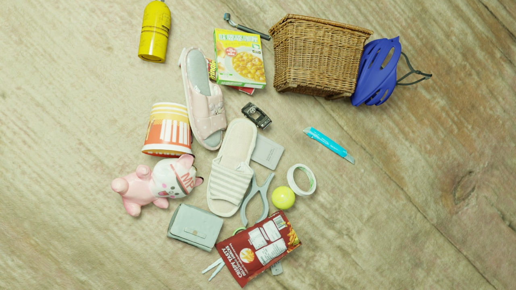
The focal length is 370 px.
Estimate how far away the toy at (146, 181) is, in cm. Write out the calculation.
Edges: (113, 190), (194, 157)
Physical size parallel to the image plane ≈ 22.4 cm
Size in pixels = √((194 - 113)² + (190 - 157)²) = 87 px
Depth = focal length × physical size / size in pixels = 370 × 22.4 / 87 = 95.3 cm
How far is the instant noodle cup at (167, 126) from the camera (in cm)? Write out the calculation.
Edges: (166, 102), (166, 157)
Physical size parallel to the image plane ≈ 14.1 cm
Size in pixels = 157 - 102 = 55 px
Depth = focal length × physical size / size in pixels = 370 × 14.1 / 55 = 94.9 cm
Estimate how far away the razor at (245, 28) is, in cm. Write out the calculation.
Edges: (224, 15), (269, 40)
Physical size parallel to the image plane ≈ 14.7 cm
Size in pixels = √((269 - 224)² + (40 - 15)²) = 51 px
Depth = focal length × physical size / size in pixels = 370 × 14.7 / 51 = 106.6 cm
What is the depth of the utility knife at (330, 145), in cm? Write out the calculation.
Edges: (304, 129), (354, 160)
Physical size parallel to the image plane ≈ 17.4 cm
Size in pixels = √((354 - 304)² + (160 - 129)²) = 59 px
Depth = focal length × physical size / size in pixels = 370 × 17.4 / 59 = 109.1 cm
